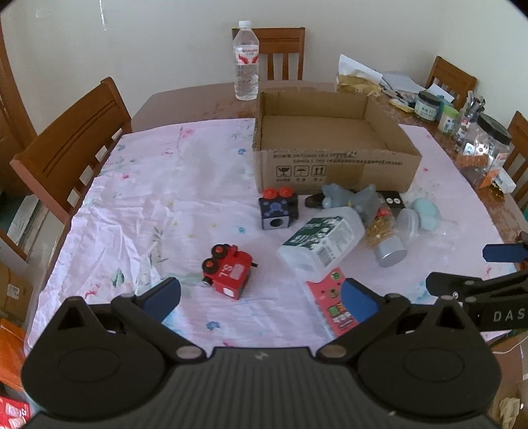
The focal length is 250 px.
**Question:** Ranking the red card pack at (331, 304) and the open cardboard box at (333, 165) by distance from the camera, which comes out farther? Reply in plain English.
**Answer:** From the camera's viewpoint, the farther of the red card pack at (331, 304) and the open cardboard box at (333, 165) is the open cardboard box.

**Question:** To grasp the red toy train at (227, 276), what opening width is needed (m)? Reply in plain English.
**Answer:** A grasp on the red toy train at (227, 276) requires a jaw opening of about 0.048 m.

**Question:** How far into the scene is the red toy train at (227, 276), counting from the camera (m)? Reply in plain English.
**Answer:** The red toy train at (227, 276) appears at a camera distance of 0.242 m.

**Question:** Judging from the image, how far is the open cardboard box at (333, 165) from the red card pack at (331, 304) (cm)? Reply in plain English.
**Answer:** The 3D distance between the open cardboard box at (333, 165) and the red card pack at (331, 304) comes to 17.9 cm.

